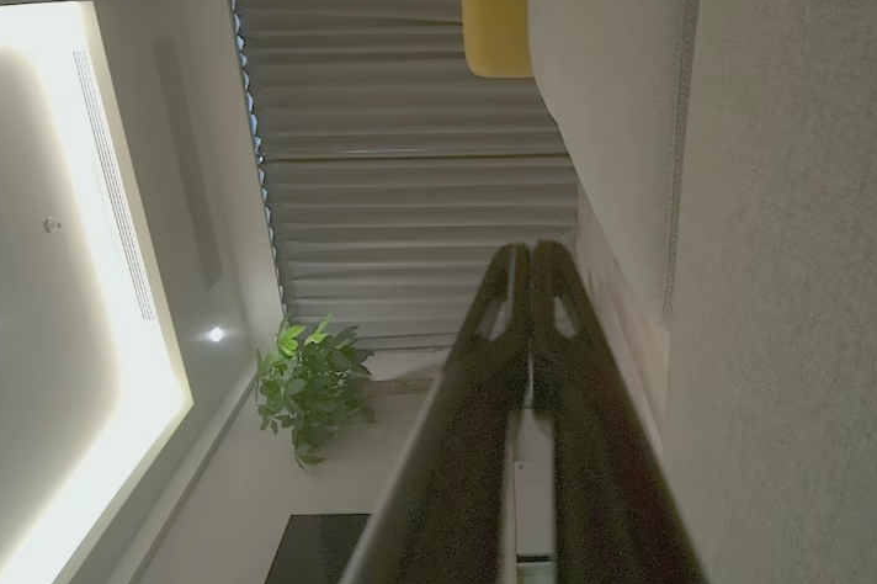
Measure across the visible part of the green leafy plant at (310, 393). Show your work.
Actual size ≈ 62.7 cm
Edges: (255, 396), (362, 392)
Size in pixels = sqrt((362 - 255)^2 + (396 - 392)^2) = 107 px
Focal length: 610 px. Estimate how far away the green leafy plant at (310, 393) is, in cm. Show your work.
Distance = focal length * actual size / size in pixels = 610 * 62.7 / 107 = 357.4 cm
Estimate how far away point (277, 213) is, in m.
4.02
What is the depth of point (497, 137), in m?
3.86
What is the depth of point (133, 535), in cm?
276.4
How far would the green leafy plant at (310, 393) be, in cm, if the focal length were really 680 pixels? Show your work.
Distance = focal length * actual size / size in pixels = 680 * 62.7 / 107 = 398.5 cm
